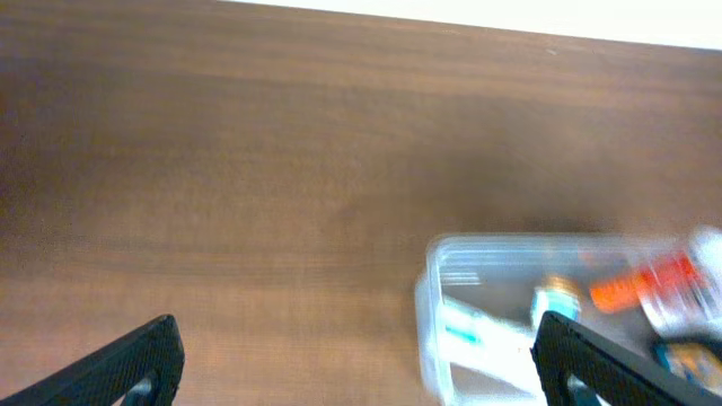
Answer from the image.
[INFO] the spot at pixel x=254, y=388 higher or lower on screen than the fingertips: lower
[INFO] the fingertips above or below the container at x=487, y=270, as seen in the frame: below
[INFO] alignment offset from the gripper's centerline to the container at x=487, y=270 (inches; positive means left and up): -5.3, -6.5
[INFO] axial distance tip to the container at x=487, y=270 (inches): 9.9
